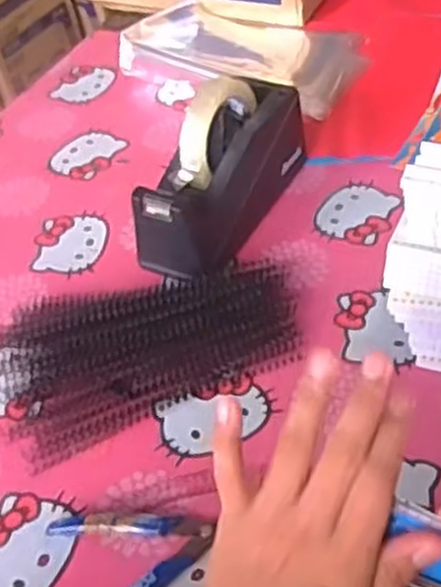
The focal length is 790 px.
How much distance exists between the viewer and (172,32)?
101.3 centimetres

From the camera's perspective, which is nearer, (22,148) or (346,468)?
(346,468)

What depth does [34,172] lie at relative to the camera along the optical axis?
890 millimetres

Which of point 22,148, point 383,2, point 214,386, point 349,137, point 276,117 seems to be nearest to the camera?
point 214,386

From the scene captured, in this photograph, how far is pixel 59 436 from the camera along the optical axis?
0.633m

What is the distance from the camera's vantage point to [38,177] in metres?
0.881

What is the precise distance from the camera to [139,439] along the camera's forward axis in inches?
24.41

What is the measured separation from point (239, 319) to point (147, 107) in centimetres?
39.9

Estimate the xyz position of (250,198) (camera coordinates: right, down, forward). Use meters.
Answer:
(0.028, -0.089, 0.732)

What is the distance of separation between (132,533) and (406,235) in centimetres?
27.7

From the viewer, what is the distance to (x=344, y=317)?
664mm

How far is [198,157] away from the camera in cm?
70.8

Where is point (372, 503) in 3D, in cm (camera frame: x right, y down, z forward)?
(7.0, 9.6, 36.7)

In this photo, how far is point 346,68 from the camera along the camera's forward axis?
93.4cm

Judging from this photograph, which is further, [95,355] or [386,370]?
[95,355]

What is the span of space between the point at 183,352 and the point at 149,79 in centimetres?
44.6

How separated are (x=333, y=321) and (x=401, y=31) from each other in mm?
480

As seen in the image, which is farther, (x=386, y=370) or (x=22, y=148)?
(x=22, y=148)

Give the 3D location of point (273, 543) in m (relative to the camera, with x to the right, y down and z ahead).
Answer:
(0.025, 0.116, 0.378)

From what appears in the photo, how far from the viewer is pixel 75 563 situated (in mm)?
559

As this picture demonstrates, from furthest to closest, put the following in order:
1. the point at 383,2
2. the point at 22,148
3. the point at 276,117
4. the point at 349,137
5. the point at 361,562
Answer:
the point at 383,2
the point at 22,148
the point at 349,137
the point at 276,117
the point at 361,562

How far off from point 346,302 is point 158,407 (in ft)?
0.592

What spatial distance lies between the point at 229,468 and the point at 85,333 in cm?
31.7
